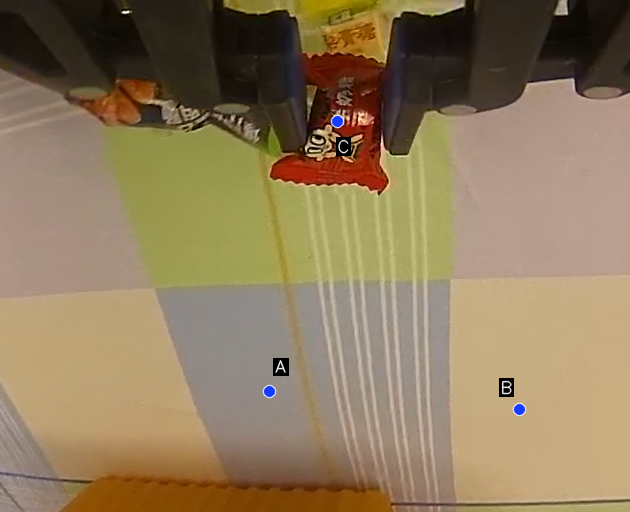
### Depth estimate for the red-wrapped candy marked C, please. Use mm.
about 143 mm

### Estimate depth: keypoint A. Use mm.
about 362 mm

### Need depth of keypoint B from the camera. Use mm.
about 333 mm

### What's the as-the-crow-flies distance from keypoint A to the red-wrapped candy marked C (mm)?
about 245 mm

